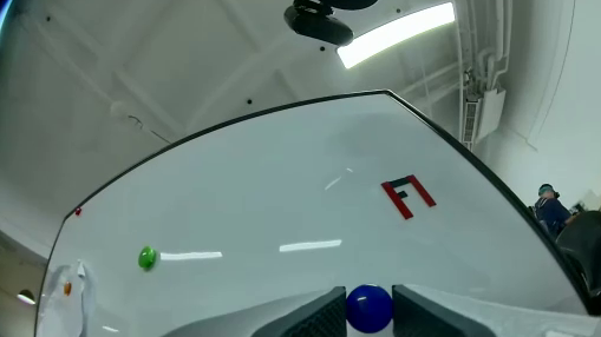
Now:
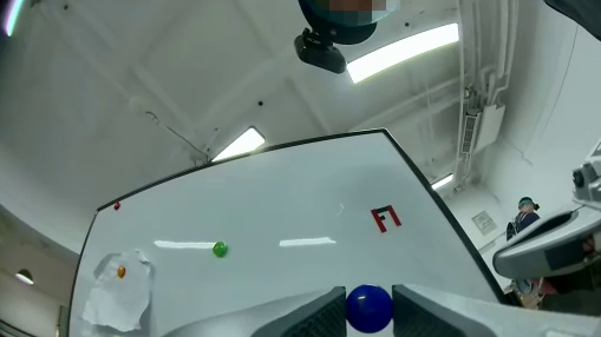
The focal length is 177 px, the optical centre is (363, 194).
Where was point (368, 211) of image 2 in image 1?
[379, 185]
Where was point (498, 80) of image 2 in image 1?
[498, 63]
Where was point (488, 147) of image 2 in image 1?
[490, 136]
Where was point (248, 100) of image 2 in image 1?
[236, 98]
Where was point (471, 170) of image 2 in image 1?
hidden
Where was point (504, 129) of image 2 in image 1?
[506, 115]
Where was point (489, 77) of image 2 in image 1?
[487, 60]
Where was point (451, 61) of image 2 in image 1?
[447, 47]
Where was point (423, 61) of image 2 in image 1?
[418, 48]
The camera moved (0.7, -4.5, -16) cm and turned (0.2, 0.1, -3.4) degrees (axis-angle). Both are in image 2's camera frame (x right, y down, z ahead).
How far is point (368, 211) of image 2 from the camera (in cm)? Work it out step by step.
Same point in image 1: (379, 185)
Lens distortion: small
With the camera's turn undone = (379, 185) rotated by (-0.2, -0.1, 3.4) degrees = (379, 187)
Parallax in y = 187 - 211 = -24 px
Pixels from centre = 187 - 194 = -7 px
Depth = (focal length · move down - pixels from centre · move ahead) / parallax = (177 · (-4.5) - (-7) · (-16)) / (-24) = (-796.5 - 112) / (-24) = -908.5 / (-24) = 37.9 cm
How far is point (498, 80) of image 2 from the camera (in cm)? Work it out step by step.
Same point in image 1: (498, 63)
Lens distortion: too large to triangulate
Depth by eye ≈ 195.1 cm
